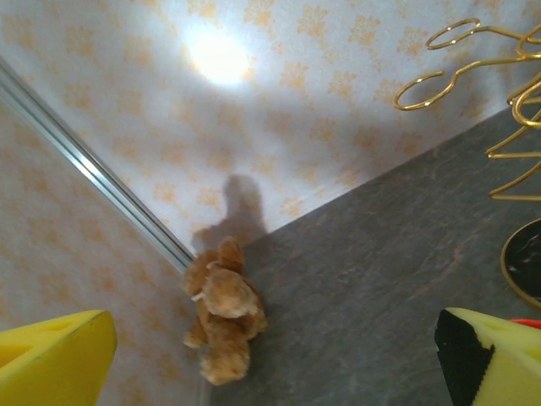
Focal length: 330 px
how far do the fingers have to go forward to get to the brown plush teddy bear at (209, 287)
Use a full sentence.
Along the tool axis, the brown plush teddy bear at (209, 287) sits beyond the tool tip by 11.8in.

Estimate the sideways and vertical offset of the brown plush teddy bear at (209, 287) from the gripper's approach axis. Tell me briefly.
It's 3.4in to the left and 9.3in down.

